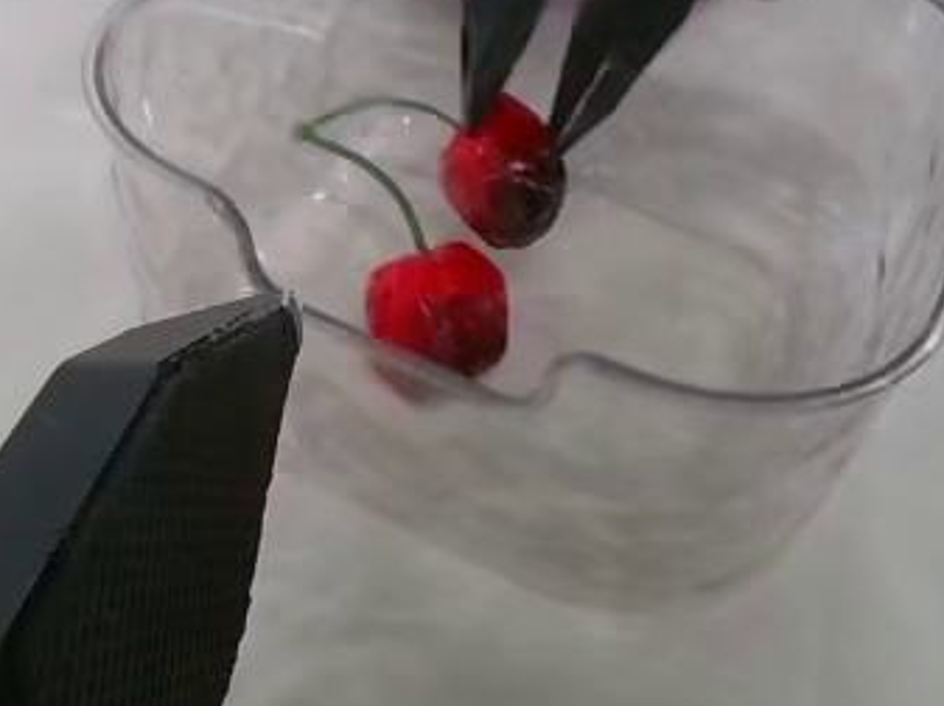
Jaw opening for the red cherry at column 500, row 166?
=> Approximately 3.1 centimeters.
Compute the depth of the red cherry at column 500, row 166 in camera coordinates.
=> That's 26.0 centimeters.
